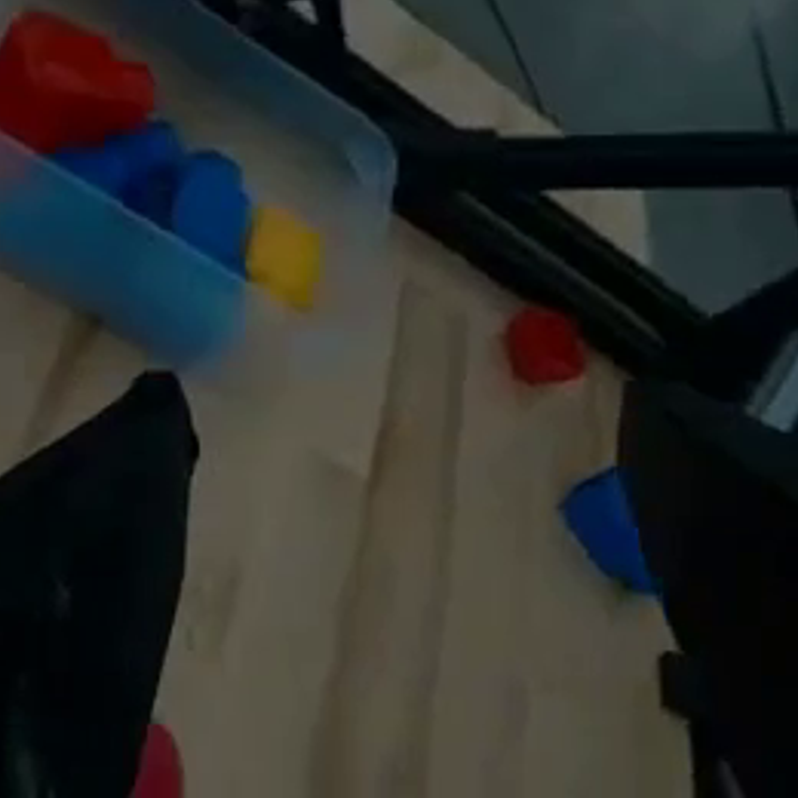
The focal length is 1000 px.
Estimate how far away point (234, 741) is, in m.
0.326
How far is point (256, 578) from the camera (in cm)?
36.4
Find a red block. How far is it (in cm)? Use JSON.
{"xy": [541, 336], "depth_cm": 52.3}
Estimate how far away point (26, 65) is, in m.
0.352
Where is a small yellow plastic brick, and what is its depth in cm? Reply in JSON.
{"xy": [280, 250], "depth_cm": 41.1}
